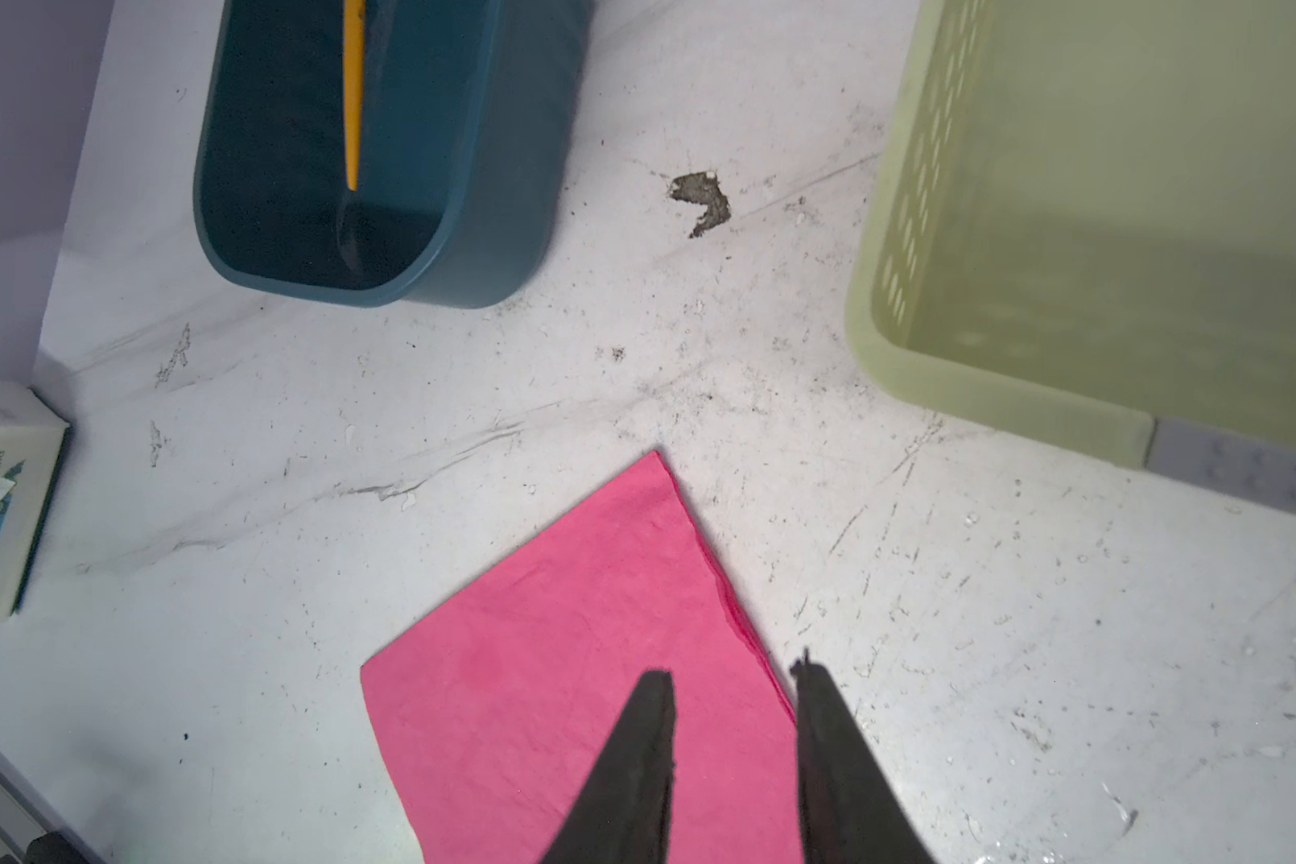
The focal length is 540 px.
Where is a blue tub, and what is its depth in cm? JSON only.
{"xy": [439, 106], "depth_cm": 28.7}
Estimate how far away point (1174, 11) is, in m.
0.180
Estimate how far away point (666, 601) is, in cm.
22.3
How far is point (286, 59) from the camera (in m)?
0.269
